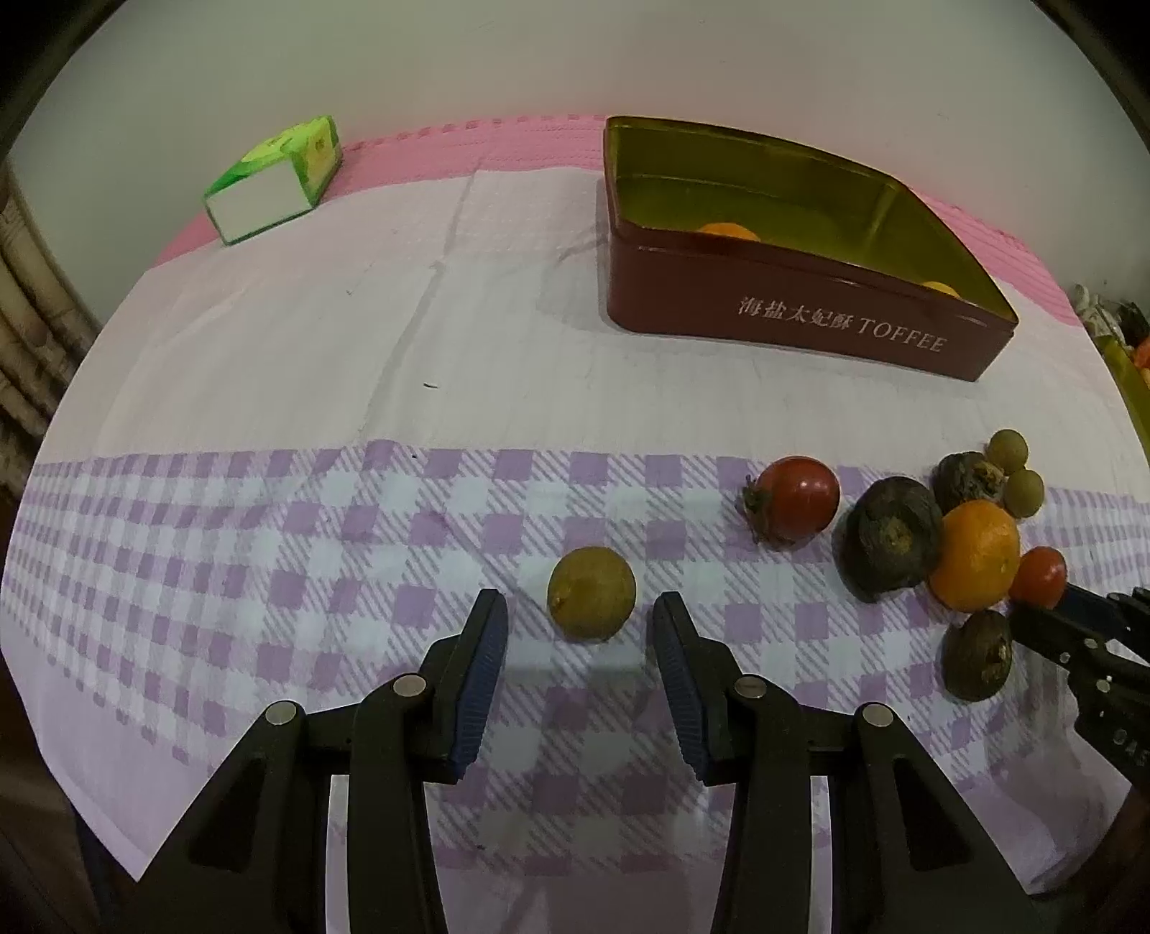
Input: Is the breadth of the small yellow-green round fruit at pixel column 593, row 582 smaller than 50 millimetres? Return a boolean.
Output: True
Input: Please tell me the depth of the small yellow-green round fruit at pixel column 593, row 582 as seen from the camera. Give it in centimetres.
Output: 11.2 centimetres
